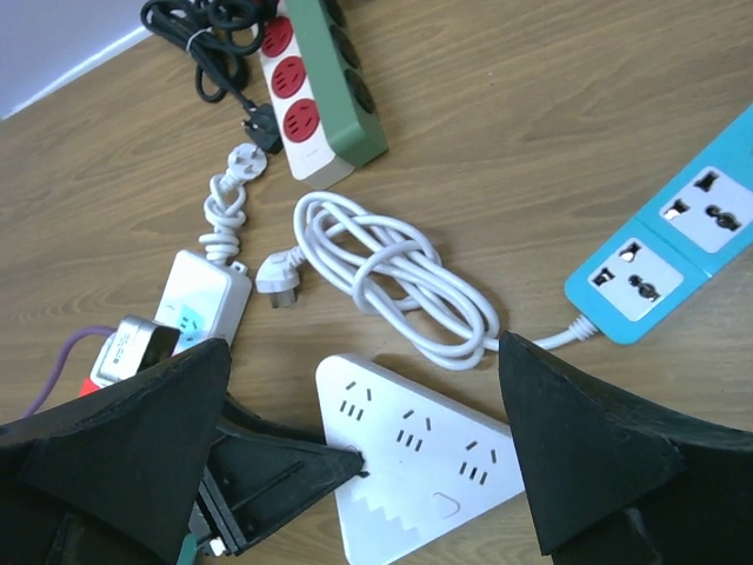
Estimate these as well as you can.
Query: Is pulling the blue power strip seen at <694, 226> to the right in the photo a way to move it away from the white power strip seen at <440, 467>?
Result: yes
Query: Is the right half of the image free of the blue power strip seen at <694, 226>?
Result: no
Query: If this photo were rotated 180 degrees, which would then sit nearer the bottom edge, the white power strip seen at <440, 467> or the blue power strip seen at <694, 226>?
Result: the blue power strip
Query: If you swept your eyes down from the top edge of the picture, which of the blue power strip seen at <694, 226> or the white power strip seen at <440, 467> would you come to first?
Result: the blue power strip
